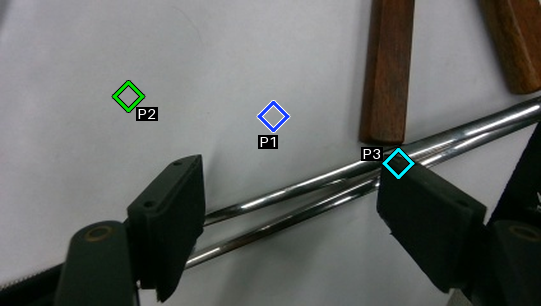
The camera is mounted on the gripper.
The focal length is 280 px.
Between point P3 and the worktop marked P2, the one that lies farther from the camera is the worktop marked P2.
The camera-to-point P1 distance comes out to 11 cm.
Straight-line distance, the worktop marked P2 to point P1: 6 cm.
